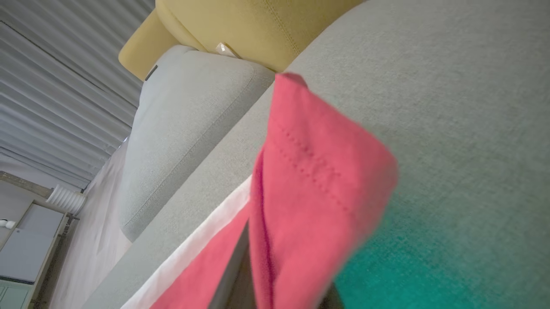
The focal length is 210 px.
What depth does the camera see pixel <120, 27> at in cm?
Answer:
Approx. 263 cm
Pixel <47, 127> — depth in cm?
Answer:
Approx. 276 cm
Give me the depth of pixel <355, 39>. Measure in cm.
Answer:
Approx. 24 cm
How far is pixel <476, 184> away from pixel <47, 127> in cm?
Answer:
Approx. 421 cm
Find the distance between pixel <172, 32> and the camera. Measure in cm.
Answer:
Approx. 191 cm
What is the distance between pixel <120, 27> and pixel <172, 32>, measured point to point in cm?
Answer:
Approx. 140 cm
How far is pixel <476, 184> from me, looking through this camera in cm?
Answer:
Approx. 10 cm
